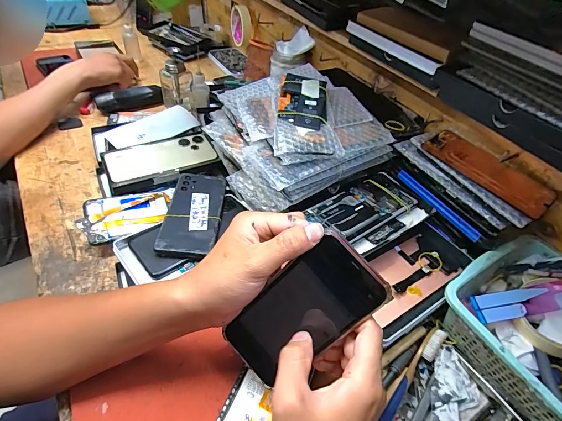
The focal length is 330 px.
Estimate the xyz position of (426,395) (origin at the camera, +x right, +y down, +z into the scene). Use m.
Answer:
(0.152, 0.193, 0.342)

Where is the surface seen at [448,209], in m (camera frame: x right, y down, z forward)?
(0.222, -0.002, 0.437)

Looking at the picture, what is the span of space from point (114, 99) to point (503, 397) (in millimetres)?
767

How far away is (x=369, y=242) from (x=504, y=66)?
239 mm

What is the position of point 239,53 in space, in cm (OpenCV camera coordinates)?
(-11.6, -43.9, 91.6)

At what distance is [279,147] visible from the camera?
15.62 inches

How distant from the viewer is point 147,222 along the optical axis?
454 millimetres

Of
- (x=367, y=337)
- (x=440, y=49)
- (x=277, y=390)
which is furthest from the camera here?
(x=440, y=49)

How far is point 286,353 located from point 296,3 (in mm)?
612

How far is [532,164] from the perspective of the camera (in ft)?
1.372

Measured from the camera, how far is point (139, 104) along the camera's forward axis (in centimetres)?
69.0

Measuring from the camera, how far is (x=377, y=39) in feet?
1.532

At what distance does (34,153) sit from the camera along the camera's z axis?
1.809 feet

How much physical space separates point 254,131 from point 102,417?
0.346 m

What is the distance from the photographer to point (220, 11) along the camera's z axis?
37.42 inches

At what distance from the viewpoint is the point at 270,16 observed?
0.758 m

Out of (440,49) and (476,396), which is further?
(440,49)

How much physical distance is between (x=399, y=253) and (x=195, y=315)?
0.277 metres

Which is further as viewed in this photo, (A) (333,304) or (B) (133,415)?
(B) (133,415)

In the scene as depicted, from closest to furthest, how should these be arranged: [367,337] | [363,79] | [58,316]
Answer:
1. [367,337]
2. [58,316]
3. [363,79]

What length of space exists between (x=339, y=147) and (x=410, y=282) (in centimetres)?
18.6

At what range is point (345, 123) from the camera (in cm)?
45.4

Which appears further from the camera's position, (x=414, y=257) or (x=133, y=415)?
(x=414, y=257)
